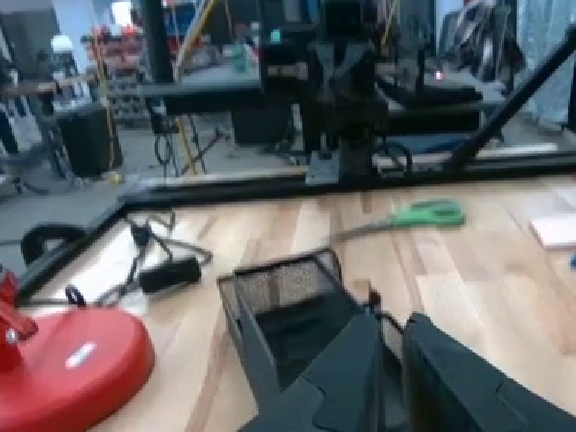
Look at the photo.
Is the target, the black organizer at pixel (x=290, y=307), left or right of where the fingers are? Left.
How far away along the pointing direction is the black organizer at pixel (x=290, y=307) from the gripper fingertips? 28.6 cm.
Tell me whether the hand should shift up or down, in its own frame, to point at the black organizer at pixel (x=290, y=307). Down.
